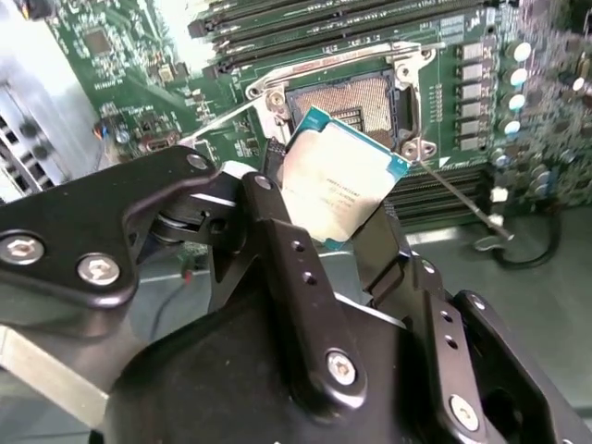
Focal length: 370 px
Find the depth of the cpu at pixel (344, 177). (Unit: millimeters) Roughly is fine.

Roughly 143mm.

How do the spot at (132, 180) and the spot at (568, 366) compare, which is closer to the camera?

The spot at (132, 180).

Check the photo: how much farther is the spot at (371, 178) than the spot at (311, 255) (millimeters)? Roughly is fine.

Roughly 56mm.

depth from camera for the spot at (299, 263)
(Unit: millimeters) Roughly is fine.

Roughly 83mm.

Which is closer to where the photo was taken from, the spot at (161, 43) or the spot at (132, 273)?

The spot at (132, 273).

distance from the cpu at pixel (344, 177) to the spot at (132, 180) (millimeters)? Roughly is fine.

Roughly 81mm.

